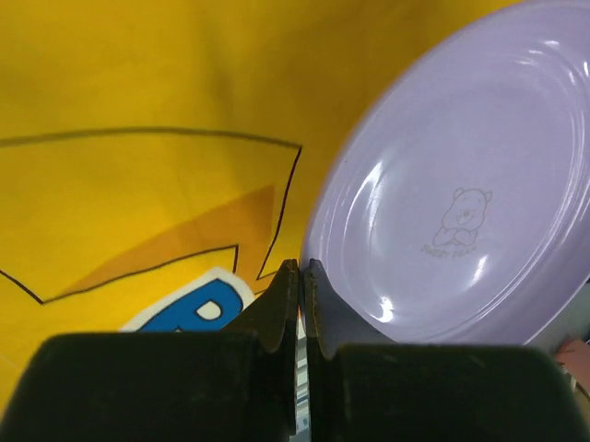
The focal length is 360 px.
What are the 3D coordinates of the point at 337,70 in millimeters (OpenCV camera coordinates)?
(20, -78, 185)

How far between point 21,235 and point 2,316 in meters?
0.05

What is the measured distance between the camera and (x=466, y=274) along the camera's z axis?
7.27 inches

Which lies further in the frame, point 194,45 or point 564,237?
point 564,237

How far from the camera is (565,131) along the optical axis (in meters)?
0.16

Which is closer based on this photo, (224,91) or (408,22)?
(224,91)

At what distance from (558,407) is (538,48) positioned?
0.15 metres

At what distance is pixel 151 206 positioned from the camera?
7.13 inches

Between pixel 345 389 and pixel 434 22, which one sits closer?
pixel 345 389

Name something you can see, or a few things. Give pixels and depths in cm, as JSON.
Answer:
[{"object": "purple plate", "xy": [461, 203], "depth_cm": 16.1}]

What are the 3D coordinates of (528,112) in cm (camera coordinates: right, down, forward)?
(9.6, -4.6, 14.9)

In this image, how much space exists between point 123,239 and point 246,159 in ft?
0.25

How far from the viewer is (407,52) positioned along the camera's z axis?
19.6cm

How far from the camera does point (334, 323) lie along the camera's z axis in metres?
0.08

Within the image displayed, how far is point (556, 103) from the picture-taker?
15.1 centimetres

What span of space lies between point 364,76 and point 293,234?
0.10m

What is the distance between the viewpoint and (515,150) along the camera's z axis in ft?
0.51

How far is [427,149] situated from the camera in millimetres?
143
